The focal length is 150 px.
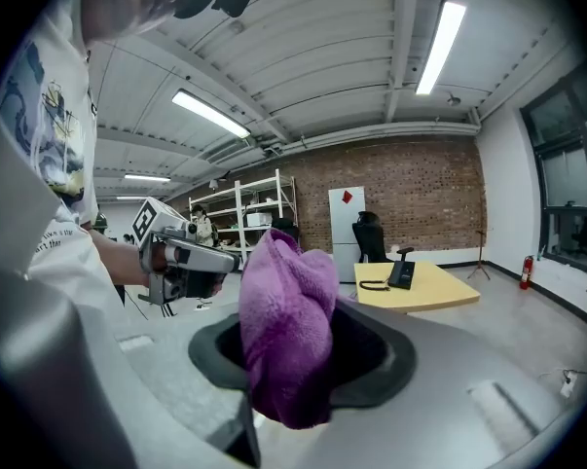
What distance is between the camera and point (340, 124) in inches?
85.13

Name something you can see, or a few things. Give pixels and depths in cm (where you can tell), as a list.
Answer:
- phone (404, 272): 63.8 cm
- cloth (287, 317)

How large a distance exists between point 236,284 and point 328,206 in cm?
221.7

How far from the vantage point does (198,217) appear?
8.111 feet

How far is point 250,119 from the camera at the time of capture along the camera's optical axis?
75.82 inches

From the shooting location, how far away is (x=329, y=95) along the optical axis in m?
1.480

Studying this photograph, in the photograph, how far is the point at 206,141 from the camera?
2359 mm

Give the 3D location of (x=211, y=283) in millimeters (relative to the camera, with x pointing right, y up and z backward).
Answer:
(-131, -79, -215)

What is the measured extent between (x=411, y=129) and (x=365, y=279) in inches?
99.04

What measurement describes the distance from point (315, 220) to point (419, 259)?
79.51 inches

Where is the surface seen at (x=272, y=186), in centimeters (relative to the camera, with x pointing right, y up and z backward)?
(-42.9, 95.4, -281.2)

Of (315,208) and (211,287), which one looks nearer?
(211,287)

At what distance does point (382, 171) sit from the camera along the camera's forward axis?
213.7 centimetres

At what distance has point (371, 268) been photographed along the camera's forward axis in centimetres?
95.0

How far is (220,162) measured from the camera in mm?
2910

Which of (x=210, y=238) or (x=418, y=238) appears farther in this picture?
(x=210, y=238)

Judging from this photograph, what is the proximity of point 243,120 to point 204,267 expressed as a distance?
265.7 cm
